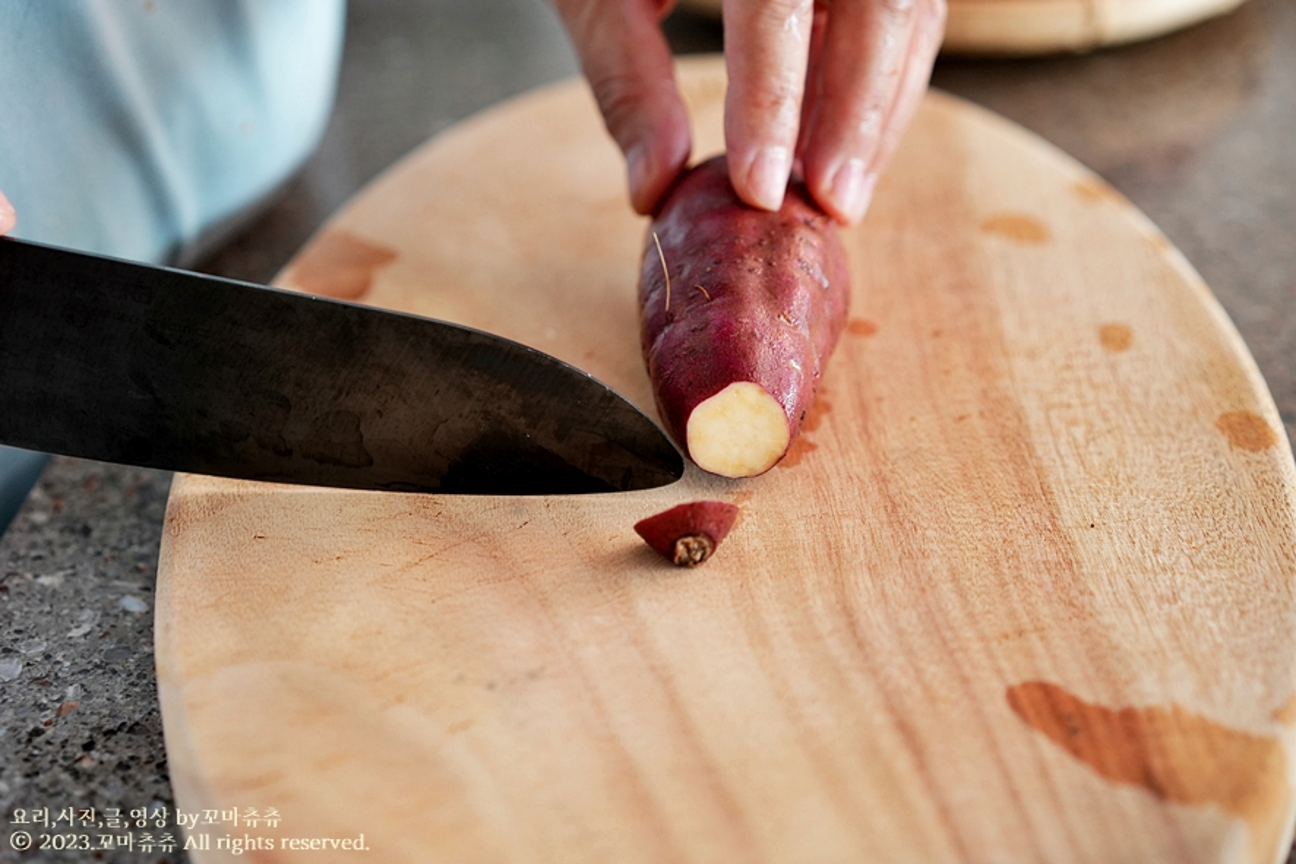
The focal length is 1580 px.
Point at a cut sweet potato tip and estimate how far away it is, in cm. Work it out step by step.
Pixel: (688, 531)
Edge pixels: (645, 541), (736, 518)
Apparent size = sqrt((736 - 645)**2 + (541 - 518)**2) = 94 px
Physical size ~ 1.9 cm
Depth = focal length * physical size / apparent size = 1580 * 1.9 / 94 = 31.9 cm
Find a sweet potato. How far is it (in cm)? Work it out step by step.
Pixel: (739, 317)
Edge pixels: (724, 160), (736, 475)
Apparent size = sqrt((736 - 724)**2 + (475 - 160)**2) = 315 px
Physical size ~ 7.1 cm
Depth = focal length * physical size / apparent size = 1580 * 7.1 / 315 = 35.6 cm
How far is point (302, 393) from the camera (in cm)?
32.9
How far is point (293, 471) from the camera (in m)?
0.339
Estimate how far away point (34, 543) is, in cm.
36.1
